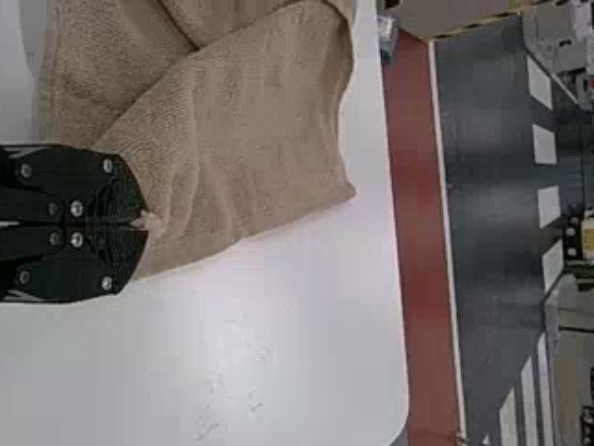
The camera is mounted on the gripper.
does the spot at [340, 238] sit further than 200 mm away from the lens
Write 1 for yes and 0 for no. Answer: 1
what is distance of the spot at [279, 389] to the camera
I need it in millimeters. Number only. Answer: 349
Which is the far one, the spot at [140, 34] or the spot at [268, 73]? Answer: spot at [268, 73]
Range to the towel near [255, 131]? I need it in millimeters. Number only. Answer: 324
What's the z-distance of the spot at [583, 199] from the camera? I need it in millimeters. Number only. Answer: 10682
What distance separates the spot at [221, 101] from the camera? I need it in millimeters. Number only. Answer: 290
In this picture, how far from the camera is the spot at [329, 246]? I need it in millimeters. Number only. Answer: 418
